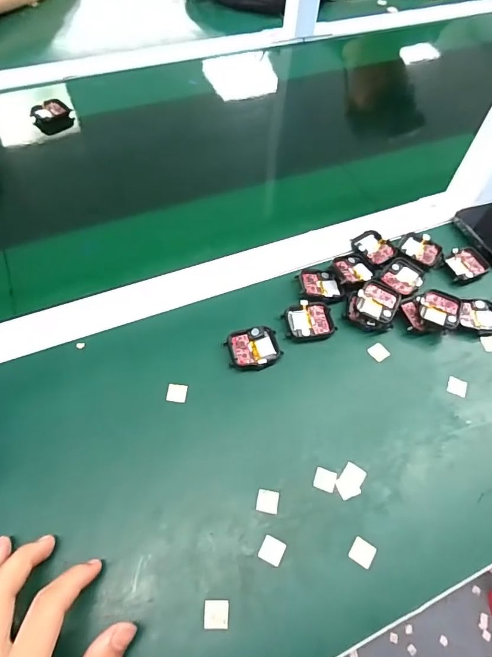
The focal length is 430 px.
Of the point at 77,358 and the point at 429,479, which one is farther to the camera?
the point at 77,358

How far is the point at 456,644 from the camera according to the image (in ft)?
2.89

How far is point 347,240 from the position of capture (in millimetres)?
471

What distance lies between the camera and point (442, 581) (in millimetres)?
303

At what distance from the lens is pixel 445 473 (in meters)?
0.35

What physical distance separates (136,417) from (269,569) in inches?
6.07

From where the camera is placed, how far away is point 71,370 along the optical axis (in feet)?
1.23

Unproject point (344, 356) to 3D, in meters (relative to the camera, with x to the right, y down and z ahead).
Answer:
(0.091, 0.026, 0.398)

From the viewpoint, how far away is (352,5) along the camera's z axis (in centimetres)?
82.4

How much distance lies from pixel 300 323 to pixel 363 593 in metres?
0.22

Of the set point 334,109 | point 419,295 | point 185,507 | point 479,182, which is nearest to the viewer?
point 185,507

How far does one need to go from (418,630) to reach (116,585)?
0.87m

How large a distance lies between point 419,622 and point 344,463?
791mm

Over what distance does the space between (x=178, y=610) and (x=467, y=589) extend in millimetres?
915

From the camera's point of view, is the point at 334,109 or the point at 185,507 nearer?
the point at 185,507

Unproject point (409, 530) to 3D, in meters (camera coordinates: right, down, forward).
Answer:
(0.121, 0.150, 0.321)

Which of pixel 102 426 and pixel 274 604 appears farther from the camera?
pixel 102 426

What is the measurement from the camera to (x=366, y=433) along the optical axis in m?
0.36

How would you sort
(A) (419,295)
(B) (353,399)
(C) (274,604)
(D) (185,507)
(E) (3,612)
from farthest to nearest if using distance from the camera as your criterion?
1. (A) (419,295)
2. (B) (353,399)
3. (D) (185,507)
4. (C) (274,604)
5. (E) (3,612)

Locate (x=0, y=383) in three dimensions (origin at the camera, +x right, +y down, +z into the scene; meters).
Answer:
(-0.208, 0.046, 0.366)

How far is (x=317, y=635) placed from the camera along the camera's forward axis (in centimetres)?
28.1

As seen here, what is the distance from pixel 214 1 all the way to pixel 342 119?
63.2cm

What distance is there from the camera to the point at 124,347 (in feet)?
1.29
